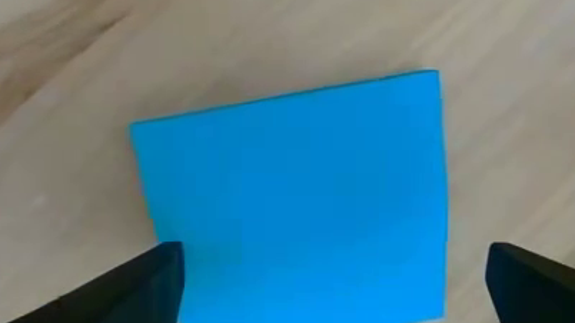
Input: How far does the camera sit from point 59,140?
Output: ~0.104 m
Input: Let me know whether point 166,163 is farther from the camera than 0.045 m. Write 1 for yes and 0 for no.
Output: 1
Input: closer to camera: point 489,322 or point 97,172?
Output: Point 97,172
Input: Find the depth of point 273,277.
Output: ~0.122 m
Input: What depth would a depth sensor at the camera report for point 365,137?
Output: ~0.117 m
Input: Distance of point 109,89 from the lens?
Output: ~0.104 m
